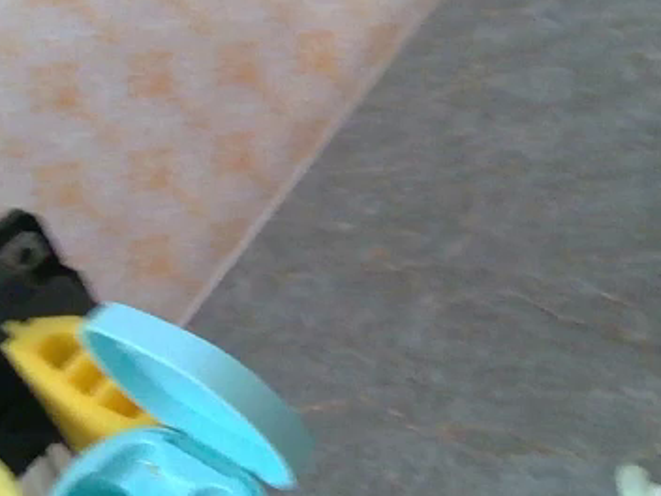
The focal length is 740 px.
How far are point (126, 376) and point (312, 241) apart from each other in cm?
49.6

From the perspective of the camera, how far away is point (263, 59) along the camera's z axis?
0.781 meters

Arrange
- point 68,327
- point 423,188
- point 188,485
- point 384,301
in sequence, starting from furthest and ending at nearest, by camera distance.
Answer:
point 423,188 > point 384,301 > point 68,327 > point 188,485

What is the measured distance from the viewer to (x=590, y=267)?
45.6 cm

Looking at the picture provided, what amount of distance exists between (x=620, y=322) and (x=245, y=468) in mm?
323

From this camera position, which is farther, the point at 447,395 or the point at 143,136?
the point at 143,136

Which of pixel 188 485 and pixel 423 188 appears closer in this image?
pixel 188 485

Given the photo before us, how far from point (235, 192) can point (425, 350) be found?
1.214 feet

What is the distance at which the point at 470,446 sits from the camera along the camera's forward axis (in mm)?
434

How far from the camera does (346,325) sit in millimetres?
563

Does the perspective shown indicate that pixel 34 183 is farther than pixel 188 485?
Yes

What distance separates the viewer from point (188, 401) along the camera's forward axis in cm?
15.6

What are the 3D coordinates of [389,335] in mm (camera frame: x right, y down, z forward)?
(41, 63, 530)

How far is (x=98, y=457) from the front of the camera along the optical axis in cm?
16.2

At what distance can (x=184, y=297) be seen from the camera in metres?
0.803

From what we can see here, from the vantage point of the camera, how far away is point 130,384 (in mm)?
167

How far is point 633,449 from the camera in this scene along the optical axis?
37.5cm

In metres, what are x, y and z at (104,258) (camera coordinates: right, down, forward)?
(-0.234, 0.011, 0.742)

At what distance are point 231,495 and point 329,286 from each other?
18.04 inches

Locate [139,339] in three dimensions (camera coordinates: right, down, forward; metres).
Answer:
(-0.038, 0.018, 0.142)

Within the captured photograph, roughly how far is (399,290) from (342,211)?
130 millimetres

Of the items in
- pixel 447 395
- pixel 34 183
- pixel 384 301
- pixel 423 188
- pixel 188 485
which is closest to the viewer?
pixel 188 485

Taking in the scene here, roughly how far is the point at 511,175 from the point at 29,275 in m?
0.414
